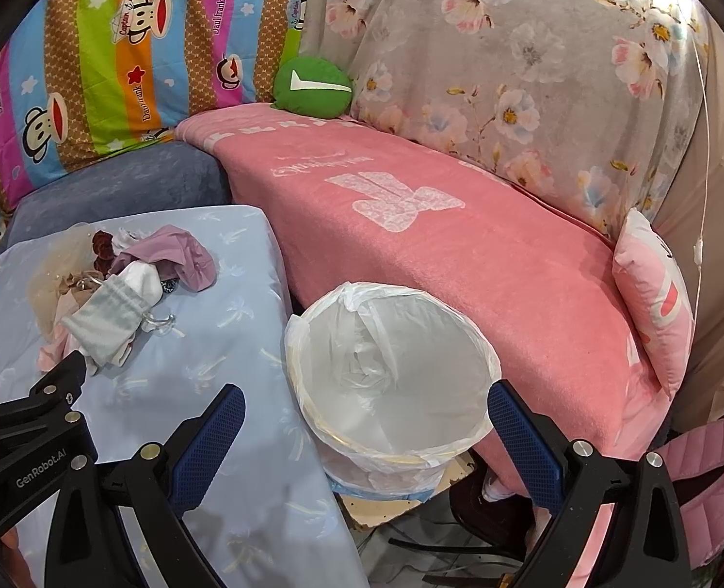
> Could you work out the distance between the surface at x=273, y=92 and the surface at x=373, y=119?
Roughly 47.3 cm
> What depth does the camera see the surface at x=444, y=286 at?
Roughly 40.5 cm
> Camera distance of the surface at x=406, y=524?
Roughly 75.4 cm
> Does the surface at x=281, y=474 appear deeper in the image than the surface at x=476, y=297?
No
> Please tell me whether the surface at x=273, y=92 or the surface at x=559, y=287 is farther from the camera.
The surface at x=273, y=92
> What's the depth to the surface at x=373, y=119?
Roughly 112.0 cm
